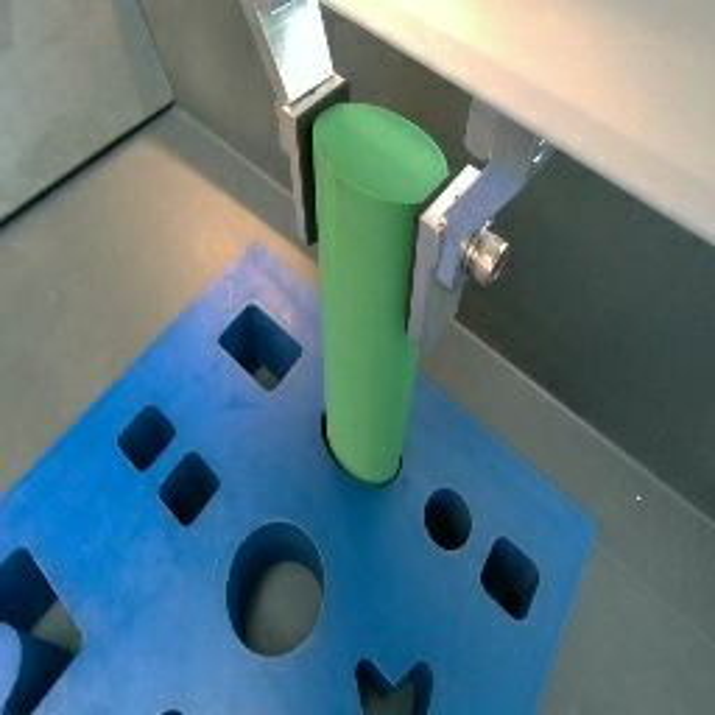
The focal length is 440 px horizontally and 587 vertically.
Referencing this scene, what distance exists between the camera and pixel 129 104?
0.41 meters

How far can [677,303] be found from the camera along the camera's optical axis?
0.23 m

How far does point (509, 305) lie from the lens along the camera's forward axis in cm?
29.4

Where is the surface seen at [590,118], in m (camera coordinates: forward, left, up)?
(0.069, -0.038, 0.029)

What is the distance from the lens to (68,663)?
20.9 centimetres

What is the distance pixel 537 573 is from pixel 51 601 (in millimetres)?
246

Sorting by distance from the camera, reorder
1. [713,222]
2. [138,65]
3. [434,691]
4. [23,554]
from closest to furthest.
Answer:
[713,222] < [434,691] < [23,554] < [138,65]

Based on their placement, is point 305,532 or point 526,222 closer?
point 305,532

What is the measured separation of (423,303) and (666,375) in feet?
0.67

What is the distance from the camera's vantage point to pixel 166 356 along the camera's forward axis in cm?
24.2

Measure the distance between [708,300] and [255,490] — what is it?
241mm

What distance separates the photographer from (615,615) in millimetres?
238

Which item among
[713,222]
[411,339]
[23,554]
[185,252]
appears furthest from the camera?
[185,252]

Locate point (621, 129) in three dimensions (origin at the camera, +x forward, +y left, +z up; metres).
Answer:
(0.067, -0.042, 0.026)

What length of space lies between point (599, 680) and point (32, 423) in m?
0.35

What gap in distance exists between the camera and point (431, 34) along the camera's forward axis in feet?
0.27

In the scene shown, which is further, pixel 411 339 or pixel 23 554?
pixel 23 554

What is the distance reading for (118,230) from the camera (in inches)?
13.86

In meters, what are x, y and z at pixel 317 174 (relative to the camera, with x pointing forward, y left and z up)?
(0.125, 0.009, 0.039)

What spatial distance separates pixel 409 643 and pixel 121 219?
0.33m

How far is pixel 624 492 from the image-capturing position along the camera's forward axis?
0.887 feet

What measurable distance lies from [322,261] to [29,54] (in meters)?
0.38

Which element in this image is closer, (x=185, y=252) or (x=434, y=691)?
(x=434, y=691)
